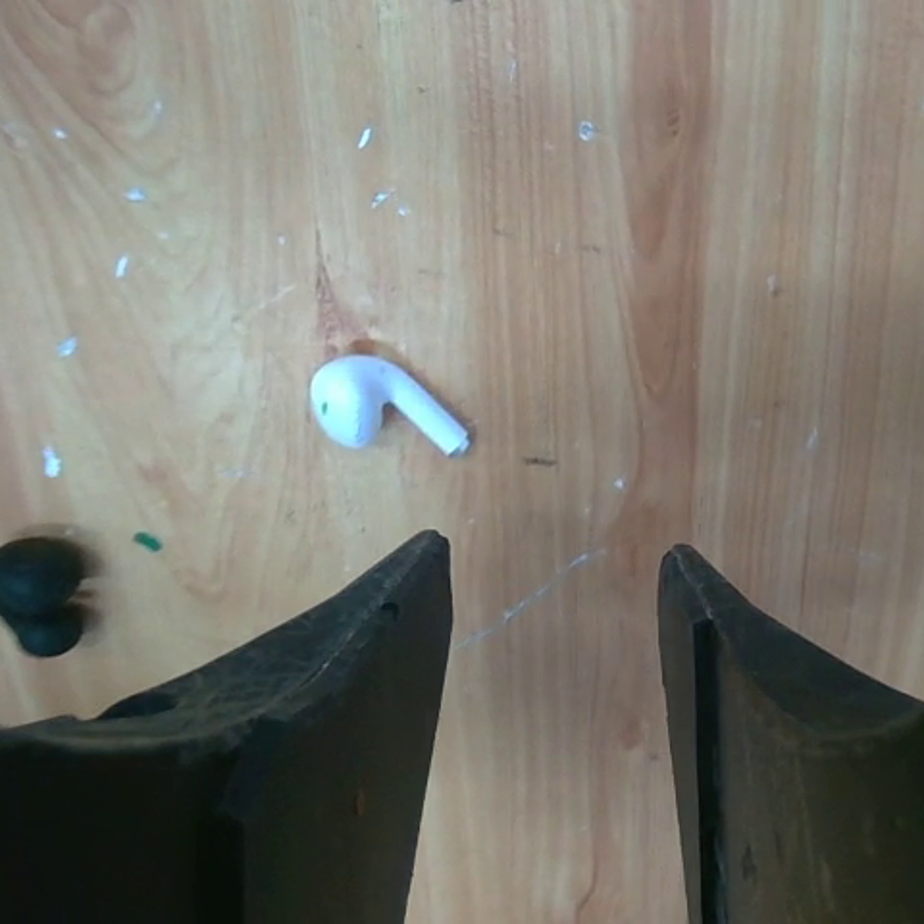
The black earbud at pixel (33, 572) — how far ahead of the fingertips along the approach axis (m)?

That'd be 0.008 m.

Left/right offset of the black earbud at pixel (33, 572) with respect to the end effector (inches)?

Maybe 4.2 in left.

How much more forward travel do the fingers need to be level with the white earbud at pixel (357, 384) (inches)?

1.2 in along the approach axis.

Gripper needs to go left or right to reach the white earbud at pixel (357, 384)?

Going by the photo, left.

